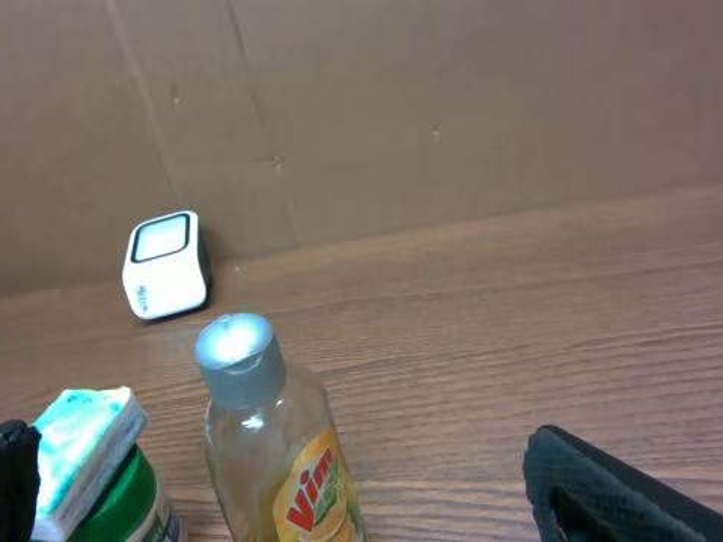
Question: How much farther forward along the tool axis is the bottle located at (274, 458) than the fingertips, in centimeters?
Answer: 6.7

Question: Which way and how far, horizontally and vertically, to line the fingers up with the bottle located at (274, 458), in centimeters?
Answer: 0.7 left, then 7.2 down

